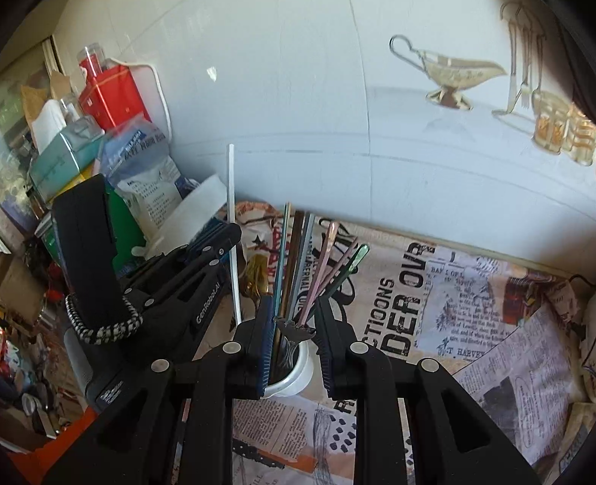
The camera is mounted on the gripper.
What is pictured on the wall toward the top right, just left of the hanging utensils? It is a picture of a gravy boat with a curved handle.
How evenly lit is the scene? Unevenly, with bright and shadowed areas
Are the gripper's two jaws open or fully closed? The gripper's two jaws are open, with a gap between them.
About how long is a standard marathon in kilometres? A standard marathon is about 42.2 kilometres long.
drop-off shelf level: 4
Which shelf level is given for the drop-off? Level 4
From this vantage point, how far off is the tiled wall at [298, 109]? approx. 0.270 m
